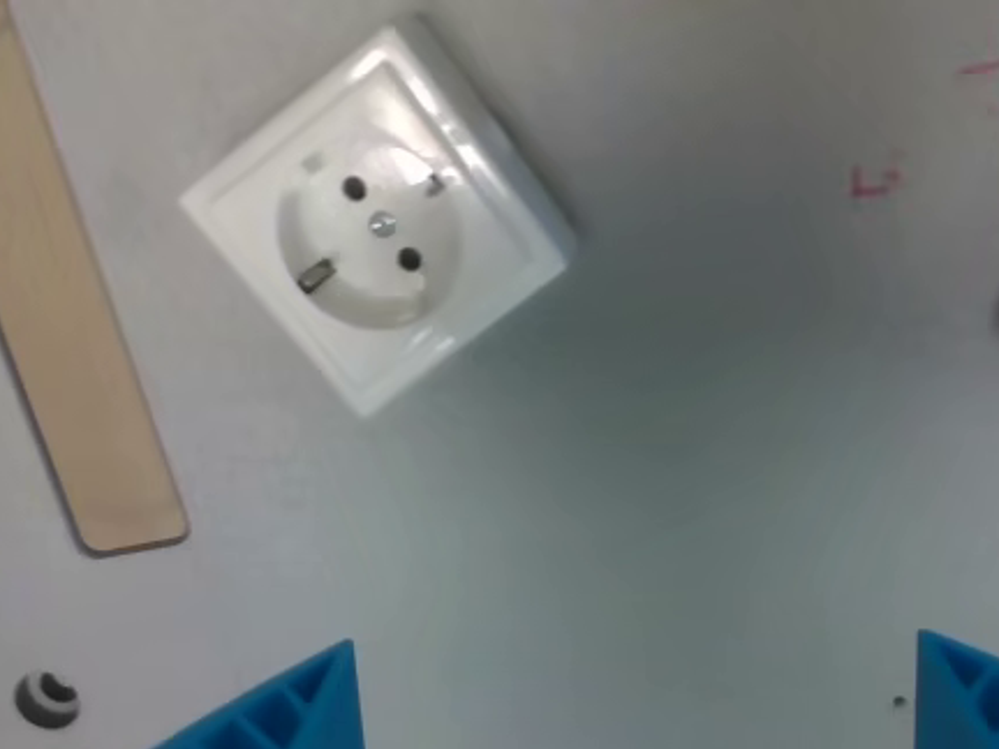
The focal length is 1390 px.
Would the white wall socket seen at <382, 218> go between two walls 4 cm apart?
No.
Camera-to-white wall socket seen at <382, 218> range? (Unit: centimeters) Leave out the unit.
31.6
